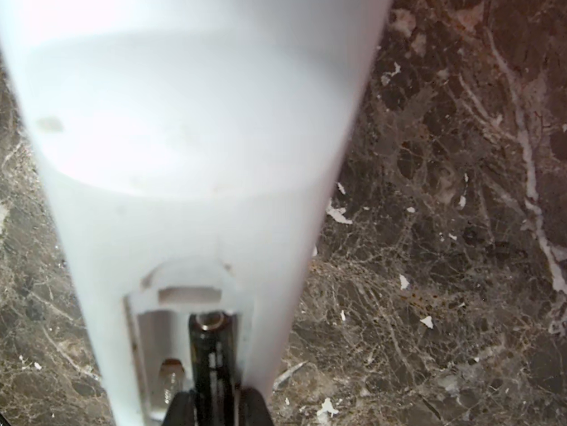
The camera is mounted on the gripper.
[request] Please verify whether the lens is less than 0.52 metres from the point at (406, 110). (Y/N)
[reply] Y
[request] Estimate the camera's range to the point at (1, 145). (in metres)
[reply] 0.192
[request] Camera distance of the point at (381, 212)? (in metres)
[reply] 0.235
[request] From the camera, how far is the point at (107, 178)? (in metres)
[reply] 0.052
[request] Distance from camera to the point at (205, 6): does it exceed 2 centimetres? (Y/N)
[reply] Y
